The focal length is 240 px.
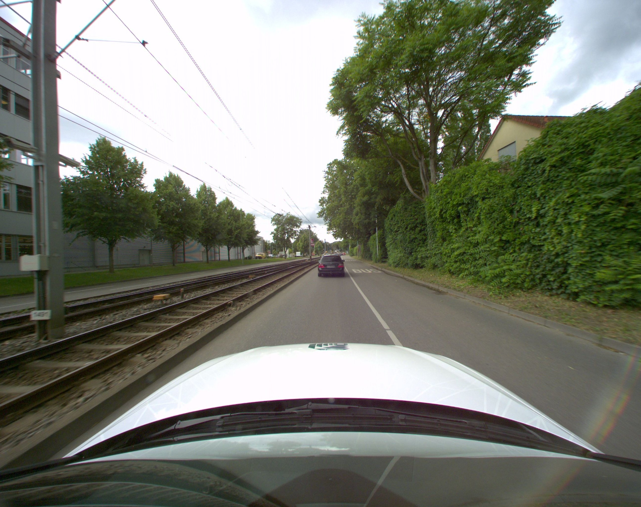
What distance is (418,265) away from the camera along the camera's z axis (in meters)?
17.0

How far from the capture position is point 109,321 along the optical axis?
18.9ft

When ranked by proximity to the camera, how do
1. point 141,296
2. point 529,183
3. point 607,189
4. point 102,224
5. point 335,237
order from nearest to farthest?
point 607,189 < point 529,183 < point 141,296 < point 102,224 < point 335,237

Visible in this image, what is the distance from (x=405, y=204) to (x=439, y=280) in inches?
337

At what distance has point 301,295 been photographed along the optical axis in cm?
863

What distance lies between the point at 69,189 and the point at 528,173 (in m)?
30.9

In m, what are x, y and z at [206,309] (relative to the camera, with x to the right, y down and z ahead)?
(-3.34, 1.60, 6.76)

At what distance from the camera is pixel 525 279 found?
6.74m

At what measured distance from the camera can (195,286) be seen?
36.3 feet

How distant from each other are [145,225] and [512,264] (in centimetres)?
3045

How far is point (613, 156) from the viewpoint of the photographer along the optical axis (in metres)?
4.68

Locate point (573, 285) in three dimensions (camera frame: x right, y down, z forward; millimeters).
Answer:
(5510, 736, 5324)

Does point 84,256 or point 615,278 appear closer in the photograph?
point 615,278

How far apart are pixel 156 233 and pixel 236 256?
4136 centimetres

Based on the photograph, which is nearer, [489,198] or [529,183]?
[529,183]

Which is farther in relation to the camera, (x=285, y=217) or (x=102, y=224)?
(x=285, y=217)

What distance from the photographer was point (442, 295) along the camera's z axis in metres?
8.47

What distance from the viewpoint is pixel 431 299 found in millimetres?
7690

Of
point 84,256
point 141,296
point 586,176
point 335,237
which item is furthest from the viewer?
point 335,237

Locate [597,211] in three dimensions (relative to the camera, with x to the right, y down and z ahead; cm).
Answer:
(560, -82, 492)

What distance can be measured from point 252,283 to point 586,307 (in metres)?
12.3

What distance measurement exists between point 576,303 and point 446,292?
3.92 metres

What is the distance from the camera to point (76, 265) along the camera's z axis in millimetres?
25139
